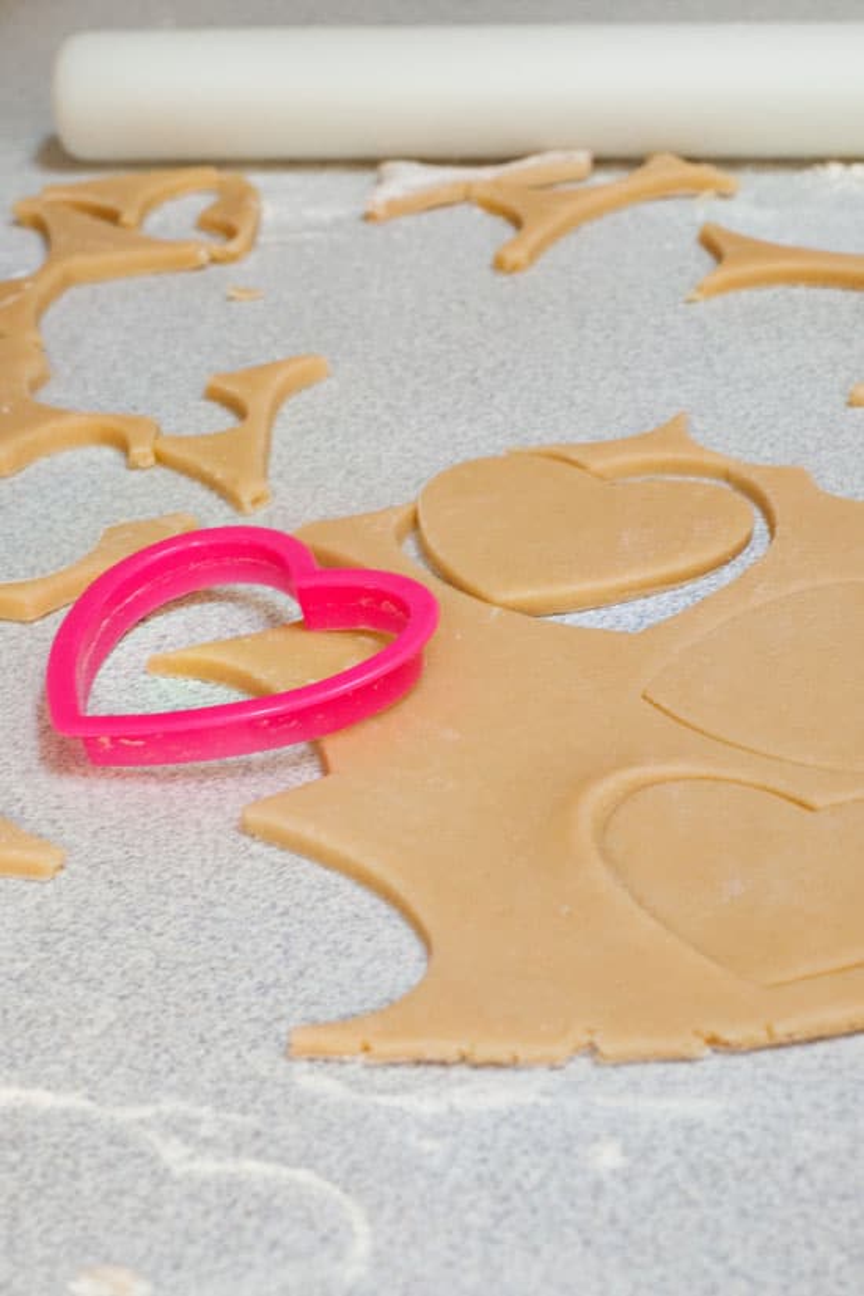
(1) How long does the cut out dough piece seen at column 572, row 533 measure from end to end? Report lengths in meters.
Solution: 0.066 m
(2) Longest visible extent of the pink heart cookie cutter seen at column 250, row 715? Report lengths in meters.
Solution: 0.074 m
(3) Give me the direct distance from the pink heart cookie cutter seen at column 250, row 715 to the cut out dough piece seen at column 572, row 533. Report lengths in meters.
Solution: 0.090 m
